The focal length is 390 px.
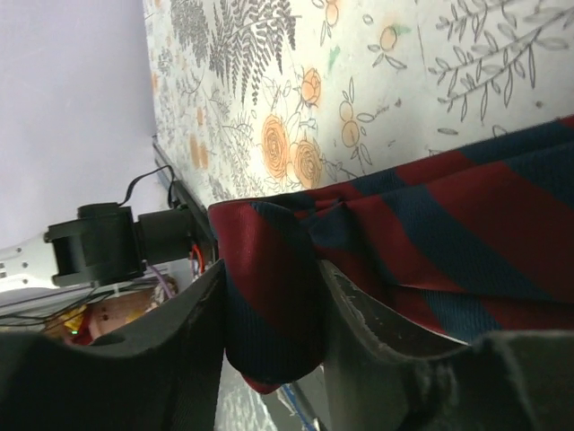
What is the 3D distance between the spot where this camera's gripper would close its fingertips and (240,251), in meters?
0.029

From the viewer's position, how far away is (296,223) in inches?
5.12

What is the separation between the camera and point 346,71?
165 millimetres

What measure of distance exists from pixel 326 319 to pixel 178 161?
44.8cm

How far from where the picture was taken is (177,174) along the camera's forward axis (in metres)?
0.547

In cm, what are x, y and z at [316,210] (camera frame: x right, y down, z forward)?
(1.2, -0.2, 15.7)

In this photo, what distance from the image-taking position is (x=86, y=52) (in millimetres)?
604

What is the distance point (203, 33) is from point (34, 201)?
500mm

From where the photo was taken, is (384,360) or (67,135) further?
(67,135)

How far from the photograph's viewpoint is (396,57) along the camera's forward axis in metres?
0.138

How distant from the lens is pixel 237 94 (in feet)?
0.933

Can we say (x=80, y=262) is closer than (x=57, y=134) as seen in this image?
Yes

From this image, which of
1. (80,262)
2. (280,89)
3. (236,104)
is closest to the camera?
(280,89)

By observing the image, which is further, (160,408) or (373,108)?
(373,108)

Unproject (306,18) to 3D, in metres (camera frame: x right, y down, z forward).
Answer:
(0.009, -0.094, 0.186)

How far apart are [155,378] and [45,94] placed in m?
0.684

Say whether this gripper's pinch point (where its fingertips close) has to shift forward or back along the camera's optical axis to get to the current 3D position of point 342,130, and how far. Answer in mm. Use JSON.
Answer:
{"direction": "forward", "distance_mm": 26}

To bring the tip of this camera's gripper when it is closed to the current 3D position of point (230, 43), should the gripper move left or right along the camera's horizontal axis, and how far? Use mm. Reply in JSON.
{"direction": "left", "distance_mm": 36}

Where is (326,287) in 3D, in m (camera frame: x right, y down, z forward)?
(0.012, 0.022, 0.117)

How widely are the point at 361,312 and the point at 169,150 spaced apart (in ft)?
1.749

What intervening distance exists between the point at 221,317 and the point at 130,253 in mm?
324

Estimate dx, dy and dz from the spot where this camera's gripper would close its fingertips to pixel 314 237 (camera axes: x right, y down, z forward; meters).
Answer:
(0.015, -0.012, -0.005)

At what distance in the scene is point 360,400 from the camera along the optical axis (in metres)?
0.078

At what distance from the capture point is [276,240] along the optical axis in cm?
12.4

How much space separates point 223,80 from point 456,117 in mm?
225

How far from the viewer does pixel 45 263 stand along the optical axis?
0.396 meters

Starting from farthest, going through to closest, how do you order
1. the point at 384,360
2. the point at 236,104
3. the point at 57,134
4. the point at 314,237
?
1. the point at 57,134
2. the point at 236,104
3. the point at 314,237
4. the point at 384,360
